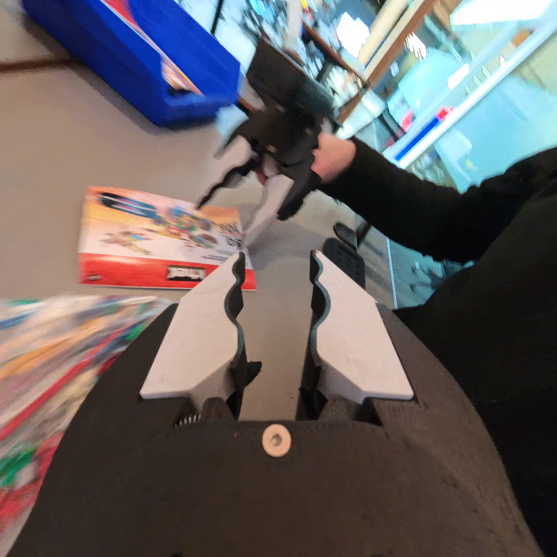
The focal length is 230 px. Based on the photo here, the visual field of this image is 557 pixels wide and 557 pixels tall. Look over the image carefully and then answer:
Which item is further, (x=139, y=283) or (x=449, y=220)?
(x=449, y=220)

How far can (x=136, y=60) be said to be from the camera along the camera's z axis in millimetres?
329

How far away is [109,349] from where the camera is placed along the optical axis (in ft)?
0.605

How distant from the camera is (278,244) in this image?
0.399 meters

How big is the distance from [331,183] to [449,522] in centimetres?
34.8

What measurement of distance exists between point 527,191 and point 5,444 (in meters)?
0.529

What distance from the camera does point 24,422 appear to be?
0.142 metres

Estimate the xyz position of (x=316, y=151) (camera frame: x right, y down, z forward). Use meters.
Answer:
(0.047, -0.155, 0.287)

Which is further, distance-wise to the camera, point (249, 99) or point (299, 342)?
point (249, 99)

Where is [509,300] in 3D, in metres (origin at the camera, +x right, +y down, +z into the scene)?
(0.210, 0.020, 0.212)

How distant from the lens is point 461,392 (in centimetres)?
6.2

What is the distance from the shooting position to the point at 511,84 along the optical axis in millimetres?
2684

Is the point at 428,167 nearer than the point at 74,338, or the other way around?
the point at 74,338

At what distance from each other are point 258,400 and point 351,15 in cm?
649.9

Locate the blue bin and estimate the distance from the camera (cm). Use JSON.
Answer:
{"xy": [144, 60], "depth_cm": 32.3}

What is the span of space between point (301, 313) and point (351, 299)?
25.5 cm

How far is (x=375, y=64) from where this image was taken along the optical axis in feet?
9.994

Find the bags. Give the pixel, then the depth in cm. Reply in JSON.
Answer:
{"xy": [45, 361], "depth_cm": 15.7}

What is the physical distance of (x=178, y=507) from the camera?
4.1 centimetres
